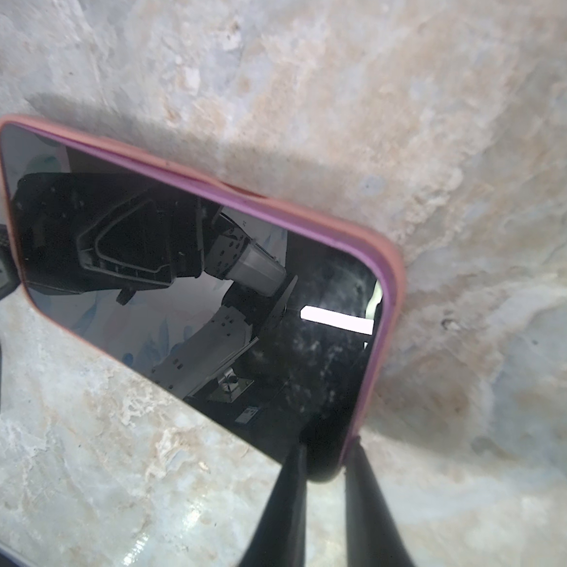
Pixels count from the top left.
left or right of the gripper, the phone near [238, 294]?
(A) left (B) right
(A)
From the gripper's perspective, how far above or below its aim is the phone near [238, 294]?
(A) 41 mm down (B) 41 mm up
(B)
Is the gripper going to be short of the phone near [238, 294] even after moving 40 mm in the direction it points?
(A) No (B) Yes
(A)
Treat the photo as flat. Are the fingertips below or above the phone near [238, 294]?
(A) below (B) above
(A)
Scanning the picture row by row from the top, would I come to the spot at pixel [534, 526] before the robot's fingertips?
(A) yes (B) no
(B)
